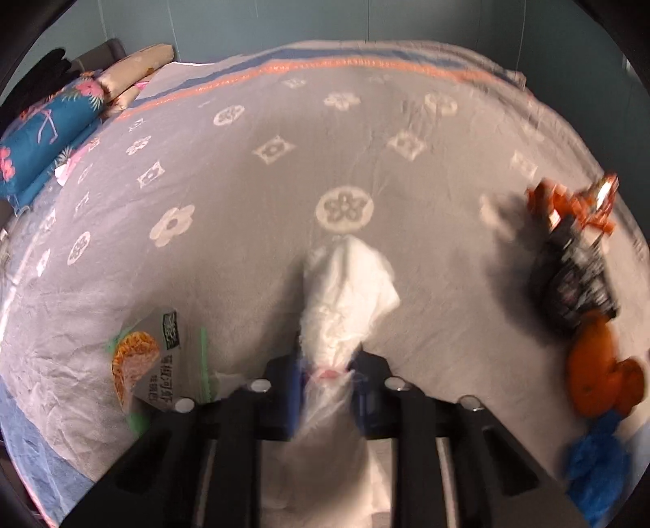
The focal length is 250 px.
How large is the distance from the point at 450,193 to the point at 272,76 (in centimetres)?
38.9

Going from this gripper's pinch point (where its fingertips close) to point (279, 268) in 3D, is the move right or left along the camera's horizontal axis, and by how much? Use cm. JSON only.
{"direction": "left", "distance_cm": 2.8}

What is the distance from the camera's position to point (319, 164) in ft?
0.67

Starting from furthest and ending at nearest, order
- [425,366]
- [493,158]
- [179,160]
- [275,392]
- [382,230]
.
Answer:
[179,160] → [493,158] → [382,230] → [425,366] → [275,392]

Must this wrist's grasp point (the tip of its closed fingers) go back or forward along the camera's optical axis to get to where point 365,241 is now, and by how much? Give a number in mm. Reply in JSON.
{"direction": "forward", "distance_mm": 31}

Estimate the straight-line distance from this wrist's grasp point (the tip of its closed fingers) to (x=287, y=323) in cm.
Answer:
2.3

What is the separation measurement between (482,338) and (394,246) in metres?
0.08

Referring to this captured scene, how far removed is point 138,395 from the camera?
0.240ft

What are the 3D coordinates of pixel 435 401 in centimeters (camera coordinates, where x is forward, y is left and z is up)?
(7.4, -3.9, -4.4)

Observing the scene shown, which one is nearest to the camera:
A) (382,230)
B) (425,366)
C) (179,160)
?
(425,366)

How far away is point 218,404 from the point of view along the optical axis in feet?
0.23

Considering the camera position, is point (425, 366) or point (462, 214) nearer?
point (425, 366)

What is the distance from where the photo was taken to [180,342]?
101 millimetres

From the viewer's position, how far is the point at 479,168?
193 mm

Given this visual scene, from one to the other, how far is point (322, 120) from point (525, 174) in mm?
235

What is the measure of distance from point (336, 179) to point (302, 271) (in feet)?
0.29

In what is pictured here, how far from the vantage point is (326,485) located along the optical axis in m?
0.08

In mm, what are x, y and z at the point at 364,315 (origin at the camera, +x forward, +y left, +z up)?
(107, -17, -17)

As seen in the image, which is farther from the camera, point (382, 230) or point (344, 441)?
point (382, 230)

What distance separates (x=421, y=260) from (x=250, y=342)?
11.4cm

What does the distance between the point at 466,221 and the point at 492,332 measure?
0.282 ft

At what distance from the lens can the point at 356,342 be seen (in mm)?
101

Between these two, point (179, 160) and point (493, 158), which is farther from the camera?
point (179, 160)

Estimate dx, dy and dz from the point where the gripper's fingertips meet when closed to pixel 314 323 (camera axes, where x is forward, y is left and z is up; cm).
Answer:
(-2.9, 0.4, 1.6)

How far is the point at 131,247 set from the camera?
0.17 meters

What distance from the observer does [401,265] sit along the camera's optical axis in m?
0.15

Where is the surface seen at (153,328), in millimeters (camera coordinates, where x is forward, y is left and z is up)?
(106, 89, -27)
